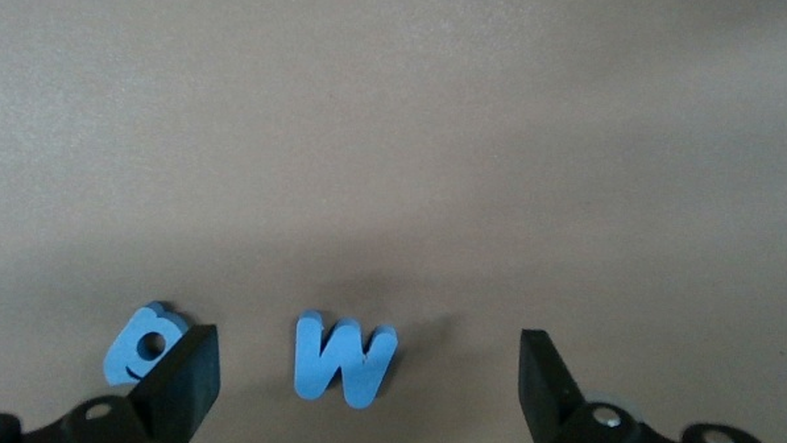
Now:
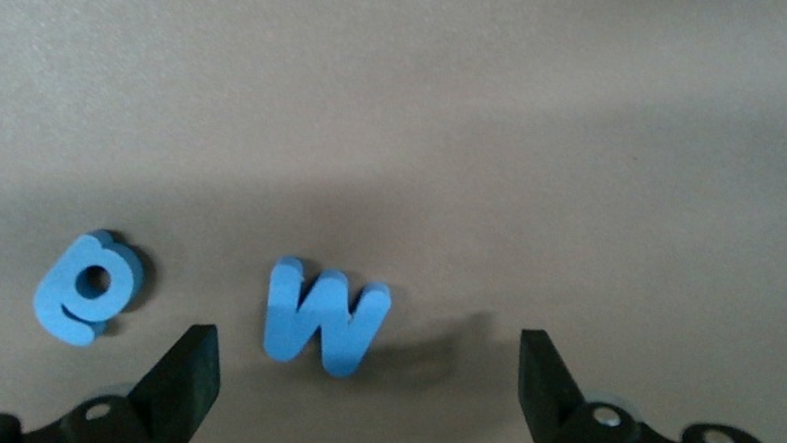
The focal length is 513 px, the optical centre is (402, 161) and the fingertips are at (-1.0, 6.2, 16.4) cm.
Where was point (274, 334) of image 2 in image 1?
[302, 376]
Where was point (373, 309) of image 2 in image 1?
[383, 347]
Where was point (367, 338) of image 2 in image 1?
[380, 373]
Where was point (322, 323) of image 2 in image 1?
[341, 364]
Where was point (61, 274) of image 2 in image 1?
[124, 342]
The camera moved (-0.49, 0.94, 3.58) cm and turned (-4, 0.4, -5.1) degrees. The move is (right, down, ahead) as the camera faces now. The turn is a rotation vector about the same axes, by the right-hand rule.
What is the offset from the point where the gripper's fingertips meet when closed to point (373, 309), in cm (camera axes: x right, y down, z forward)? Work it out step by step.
Same point in image 1: (383, 347)
Lens distortion: small
Corrected for the turn = (383, 347) rotated by (4, -0.4, 5.1) degrees = (365, 305)
Shift in x = 365 − 373 = -8 px, too small to triangulate
Depth ≈ 16.0 cm
Right of the camera = (x − centre x) × depth / focal length = (373 − 402) × 16.0 / 513 = -0.9 cm
Down from the camera = (y − centre y) × depth / focal length = (309 − 161) × 16.0 / 513 = 4.6 cm
Offset = (right, down, depth) − fingertips = (-0.9, 4.6, 16.0) − (-1.0, 6.2, 16.4) = (0.1, -1.6, -0.4) cm
Between the fingers? maybe
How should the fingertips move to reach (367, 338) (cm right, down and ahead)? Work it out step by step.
Same point in image 1: (380, 373)
Lens distortion: small
Corrected for the turn = (380, 373) rotated by (4, -0.4, 5.1) degrees = (360, 329)
Shift in y = 329 − 338 = -9 px, too small to triangulate
Depth ≈ 16.1 cm
Right of the camera = (x − centre x) × depth / focal length = (367 − 402) × 16.1 / 513 = -1.1 cm
Down from the camera = (y − centre y) × depth / focal length = (338 − 161) × 16.1 / 513 = 5.6 cm
Offset = (right, down, depth) − fingertips = (-1.1, 5.6, 16.1) − (-1.0, 6.2, 16.4) = (-0.1, -0.6, -0.3) cm
Between the fingers? yes
